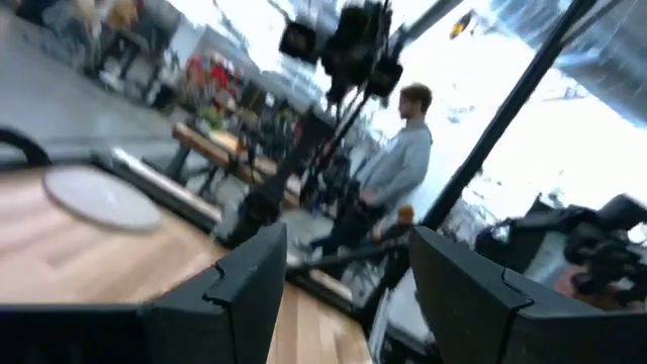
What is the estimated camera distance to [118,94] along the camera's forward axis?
15.629 ft

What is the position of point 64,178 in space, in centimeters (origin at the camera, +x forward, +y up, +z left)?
(58.5, 1.4, 47.3)

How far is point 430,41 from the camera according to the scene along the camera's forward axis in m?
3.612

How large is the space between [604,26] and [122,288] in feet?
10.093

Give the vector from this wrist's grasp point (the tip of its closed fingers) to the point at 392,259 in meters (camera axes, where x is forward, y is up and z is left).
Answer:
(0.706, -0.166, -0.156)

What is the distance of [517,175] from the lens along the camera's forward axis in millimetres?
3443

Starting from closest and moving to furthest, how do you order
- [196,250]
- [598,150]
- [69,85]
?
[196,250], [598,150], [69,85]

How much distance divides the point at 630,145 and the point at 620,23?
58.53 inches

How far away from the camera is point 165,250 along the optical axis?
0.589 meters

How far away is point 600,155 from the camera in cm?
320.2

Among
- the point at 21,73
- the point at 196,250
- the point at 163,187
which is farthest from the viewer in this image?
the point at 21,73

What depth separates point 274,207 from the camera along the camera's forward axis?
753mm

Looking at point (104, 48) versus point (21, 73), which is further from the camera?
point (104, 48)

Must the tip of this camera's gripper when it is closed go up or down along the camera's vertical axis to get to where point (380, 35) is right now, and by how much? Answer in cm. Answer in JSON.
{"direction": "up", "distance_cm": 25.1}

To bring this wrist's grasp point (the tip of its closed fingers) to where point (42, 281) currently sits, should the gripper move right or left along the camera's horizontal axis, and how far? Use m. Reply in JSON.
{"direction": "left", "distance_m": 0.338}

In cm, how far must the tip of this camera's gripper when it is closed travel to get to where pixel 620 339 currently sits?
7.4

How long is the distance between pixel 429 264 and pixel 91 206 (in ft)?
2.079

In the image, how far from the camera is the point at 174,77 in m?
4.728

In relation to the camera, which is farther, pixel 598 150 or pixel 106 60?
pixel 106 60

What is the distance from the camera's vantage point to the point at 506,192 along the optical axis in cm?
348.9

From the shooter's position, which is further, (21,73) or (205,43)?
(205,43)

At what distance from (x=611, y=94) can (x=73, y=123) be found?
4871mm

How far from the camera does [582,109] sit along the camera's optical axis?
3200 millimetres

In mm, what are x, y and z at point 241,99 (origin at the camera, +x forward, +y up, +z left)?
(4756, 1241, 1232)

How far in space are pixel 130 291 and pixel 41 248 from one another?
121 mm

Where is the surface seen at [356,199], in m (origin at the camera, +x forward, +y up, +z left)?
(2.034, -0.091, -0.189)

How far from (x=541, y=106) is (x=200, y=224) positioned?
371.1cm
